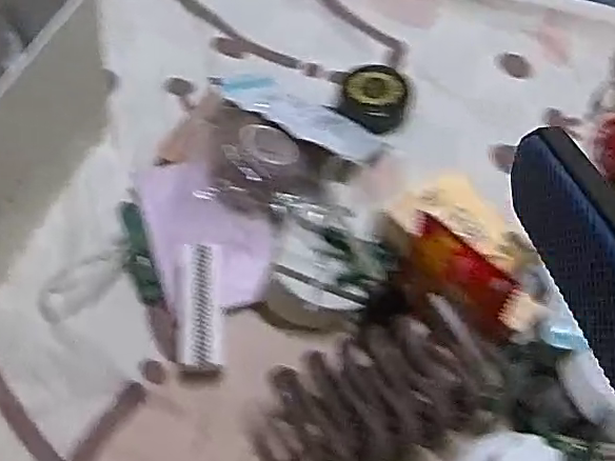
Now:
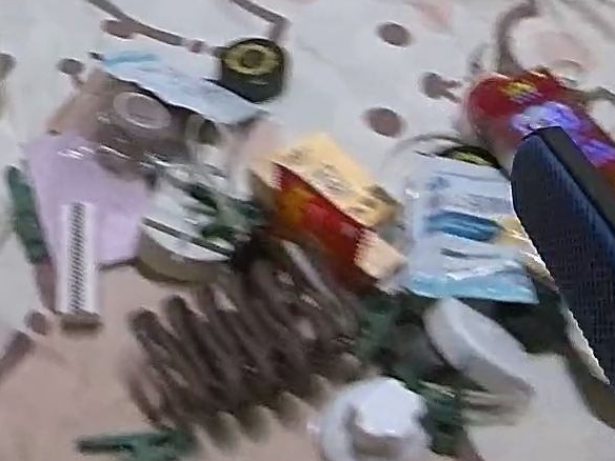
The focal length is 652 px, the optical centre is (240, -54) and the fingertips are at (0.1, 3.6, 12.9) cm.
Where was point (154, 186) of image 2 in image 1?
[280, 226]
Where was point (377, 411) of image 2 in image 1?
out of view
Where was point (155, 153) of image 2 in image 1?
[284, 192]
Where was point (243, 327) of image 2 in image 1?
[382, 382]
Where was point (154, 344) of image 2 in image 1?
[296, 404]
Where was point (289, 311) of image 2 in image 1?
[428, 364]
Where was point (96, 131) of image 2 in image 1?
[218, 165]
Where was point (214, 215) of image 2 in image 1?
[347, 260]
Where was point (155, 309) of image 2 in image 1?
[296, 367]
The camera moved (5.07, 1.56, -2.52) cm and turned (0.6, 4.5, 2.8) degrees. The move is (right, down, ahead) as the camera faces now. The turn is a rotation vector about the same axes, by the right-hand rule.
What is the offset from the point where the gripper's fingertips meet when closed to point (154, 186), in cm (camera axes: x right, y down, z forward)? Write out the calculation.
Match in image 1: (280, 226)
Lens distortion: too large to triangulate
Estimated depth ≈ 34.4 cm
Right of the camera ≈ -4.8 cm
Down from the camera ≈ 13.4 cm
From the fingertips = (right, down, depth) - fingertips = (-4.8, 13.4, 34.4) - (0.1, 3.6, 12.9) = (-4.9, 9.8, 21.5) cm
Would closing now pinch that exact spot? no
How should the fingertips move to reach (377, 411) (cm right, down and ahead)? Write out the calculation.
Match in image 1: out of view, so can't triangulate
Estimated depth ≈ 20.7 cm
Right of the camera ≈ 5.4 cm
Down from the camera ≈ 18.5 cm
From the fingertips = (right, down, depth) - fingertips = (5.4, 18.5, 20.7) - (0.1, 3.6, 12.9) = (5.3, 14.9, 7.8) cm
Would closing now pinch that exact spot? no
